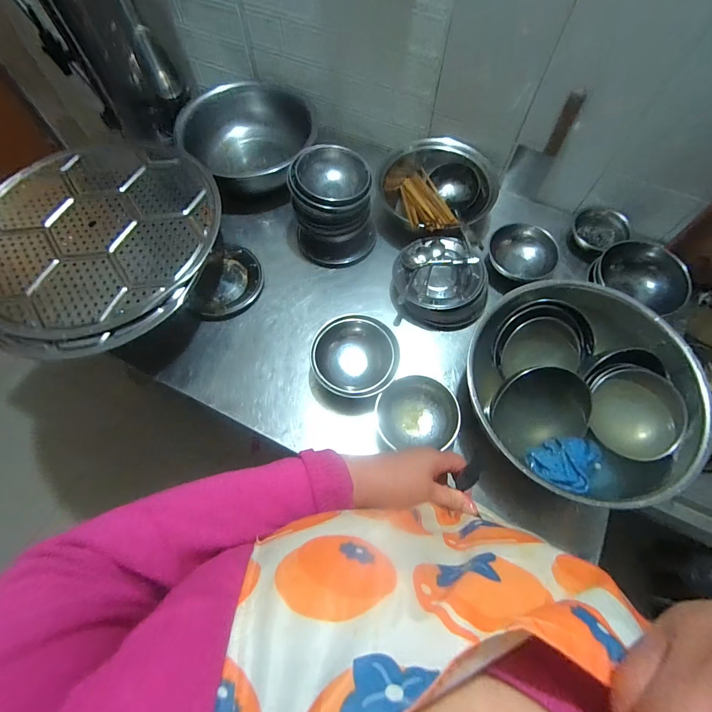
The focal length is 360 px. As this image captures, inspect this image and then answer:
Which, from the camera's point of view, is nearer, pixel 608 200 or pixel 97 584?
pixel 97 584

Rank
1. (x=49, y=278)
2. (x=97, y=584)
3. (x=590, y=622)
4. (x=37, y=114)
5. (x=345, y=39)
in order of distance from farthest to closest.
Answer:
1. (x=37, y=114)
2. (x=345, y=39)
3. (x=49, y=278)
4. (x=97, y=584)
5. (x=590, y=622)

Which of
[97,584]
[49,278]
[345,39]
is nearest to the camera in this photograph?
[97,584]

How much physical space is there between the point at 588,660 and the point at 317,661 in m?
0.107

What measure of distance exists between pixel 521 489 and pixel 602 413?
207mm

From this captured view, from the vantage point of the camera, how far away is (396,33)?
74.5 cm

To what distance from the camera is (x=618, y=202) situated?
2.683 feet

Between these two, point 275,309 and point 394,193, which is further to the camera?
point 394,193

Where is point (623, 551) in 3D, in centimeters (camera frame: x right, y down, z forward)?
(98.7, 72.1, 134.5)

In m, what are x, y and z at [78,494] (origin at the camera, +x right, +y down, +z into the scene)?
(-1.104, 0.550, 1.449)

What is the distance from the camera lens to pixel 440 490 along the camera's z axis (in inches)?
15.03

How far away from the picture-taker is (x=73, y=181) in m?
0.778

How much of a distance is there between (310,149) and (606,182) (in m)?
0.650

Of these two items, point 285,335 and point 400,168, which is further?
point 400,168

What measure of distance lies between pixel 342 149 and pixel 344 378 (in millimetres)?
463

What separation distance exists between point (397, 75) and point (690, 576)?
5.586 feet

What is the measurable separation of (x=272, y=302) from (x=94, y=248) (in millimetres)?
352

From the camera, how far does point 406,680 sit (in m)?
0.149

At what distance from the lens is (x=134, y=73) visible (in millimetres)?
830

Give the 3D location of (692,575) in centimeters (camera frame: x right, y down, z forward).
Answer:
(108.3, 70.8, 117.3)

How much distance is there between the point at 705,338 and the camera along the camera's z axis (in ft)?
3.238

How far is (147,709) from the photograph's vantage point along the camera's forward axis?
13.7cm

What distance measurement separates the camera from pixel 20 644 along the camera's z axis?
16.8cm
